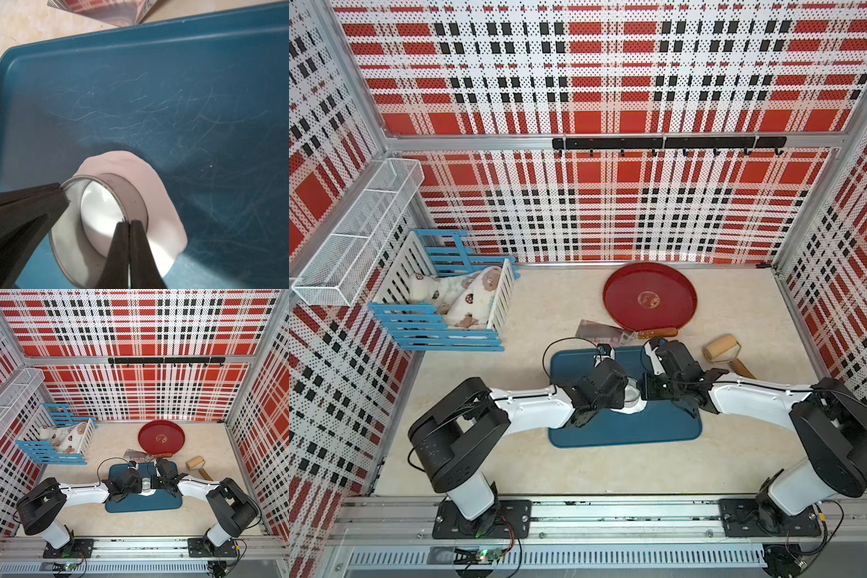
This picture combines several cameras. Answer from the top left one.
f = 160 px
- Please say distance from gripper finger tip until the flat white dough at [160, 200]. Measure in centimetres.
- It's 3.3 centimetres.
